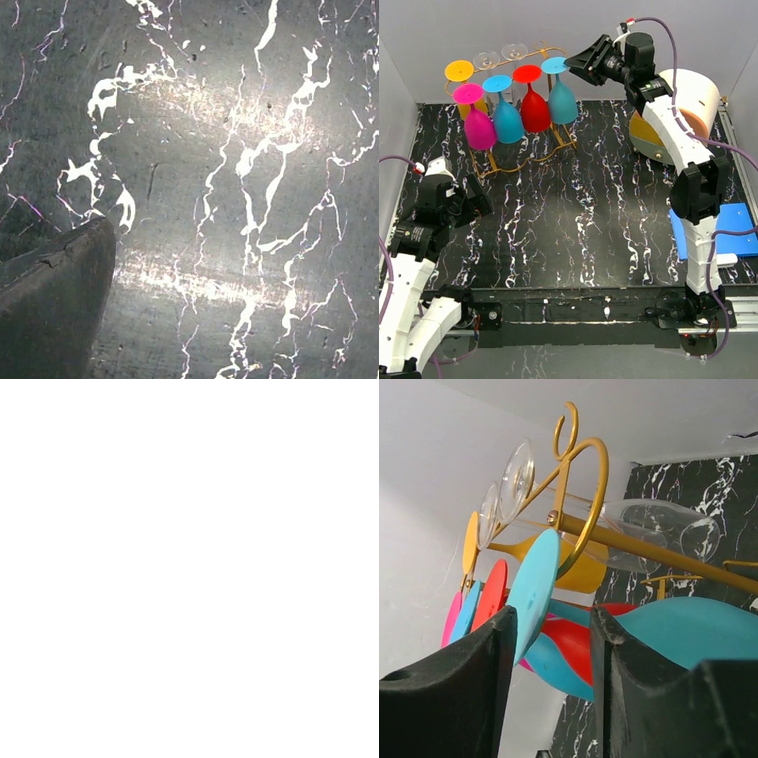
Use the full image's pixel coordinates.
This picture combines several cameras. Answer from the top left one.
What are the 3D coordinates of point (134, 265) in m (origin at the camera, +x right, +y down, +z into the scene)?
(-0.036, 0.051, 0.324)

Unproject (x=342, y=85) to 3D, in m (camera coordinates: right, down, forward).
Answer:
(0.118, -0.080, 0.339)

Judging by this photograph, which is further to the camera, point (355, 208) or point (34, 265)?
point (355, 208)

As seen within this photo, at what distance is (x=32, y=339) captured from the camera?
104 millimetres

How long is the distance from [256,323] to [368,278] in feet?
0.326

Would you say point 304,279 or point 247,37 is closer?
point 247,37

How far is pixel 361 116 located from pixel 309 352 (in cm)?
18.9

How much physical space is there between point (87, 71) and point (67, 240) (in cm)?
20.0

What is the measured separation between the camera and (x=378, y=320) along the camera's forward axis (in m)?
0.362

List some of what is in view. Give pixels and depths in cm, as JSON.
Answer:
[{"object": "table", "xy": [252, 239], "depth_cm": 33.7}]

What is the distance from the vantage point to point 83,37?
305 millimetres

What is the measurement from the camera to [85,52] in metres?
0.306

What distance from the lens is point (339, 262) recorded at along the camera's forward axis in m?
0.351

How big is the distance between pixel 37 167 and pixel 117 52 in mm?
90

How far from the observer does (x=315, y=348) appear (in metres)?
0.354

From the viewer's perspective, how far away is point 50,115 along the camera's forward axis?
0.306 m

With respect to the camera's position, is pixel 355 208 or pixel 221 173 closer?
pixel 221 173

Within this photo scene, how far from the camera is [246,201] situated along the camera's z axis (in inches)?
13.12
